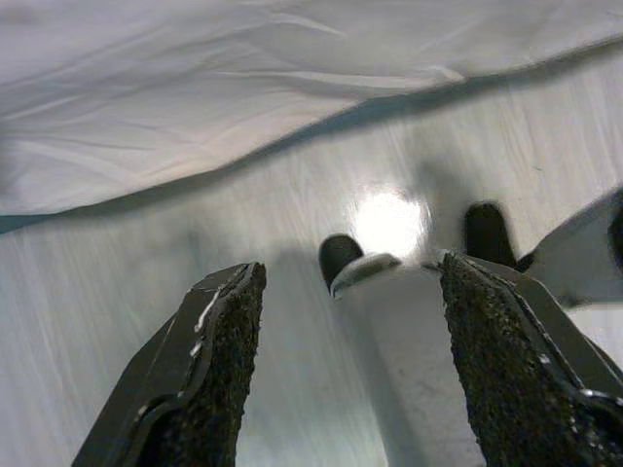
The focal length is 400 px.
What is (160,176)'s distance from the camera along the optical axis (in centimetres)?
37.2

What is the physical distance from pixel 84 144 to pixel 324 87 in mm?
199

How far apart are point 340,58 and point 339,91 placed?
5.4cm

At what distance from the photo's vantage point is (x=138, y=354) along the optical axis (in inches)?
2.72

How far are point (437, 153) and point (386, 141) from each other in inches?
3.16

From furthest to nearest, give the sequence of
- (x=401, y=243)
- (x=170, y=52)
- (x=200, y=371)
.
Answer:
(x=401, y=243) → (x=170, y=52) → (x=200, y=371)

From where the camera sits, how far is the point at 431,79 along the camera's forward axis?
382 millimetres

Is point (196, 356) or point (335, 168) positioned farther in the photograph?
point (335, 168)

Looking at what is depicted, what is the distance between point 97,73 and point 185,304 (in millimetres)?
218

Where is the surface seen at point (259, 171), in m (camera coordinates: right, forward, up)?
(-0.085, 0.618, 0.095)

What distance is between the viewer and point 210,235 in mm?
621

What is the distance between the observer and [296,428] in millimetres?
622

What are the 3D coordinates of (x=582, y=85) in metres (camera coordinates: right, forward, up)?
(0.416, 0.614, 0.230)

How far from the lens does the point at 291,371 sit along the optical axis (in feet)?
2.047

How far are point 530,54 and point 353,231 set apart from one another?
318 mm

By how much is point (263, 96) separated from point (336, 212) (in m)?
0.309

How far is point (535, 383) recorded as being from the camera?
0.066m

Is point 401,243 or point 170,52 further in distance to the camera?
point 401,243

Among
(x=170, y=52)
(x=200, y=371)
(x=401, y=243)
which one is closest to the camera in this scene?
(x=200, y=371)

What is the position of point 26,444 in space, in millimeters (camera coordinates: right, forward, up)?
(-456, 629, -335)

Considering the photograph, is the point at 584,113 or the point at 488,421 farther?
the point at 584,113

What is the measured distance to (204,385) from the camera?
65 mm

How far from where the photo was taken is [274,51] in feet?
0.891
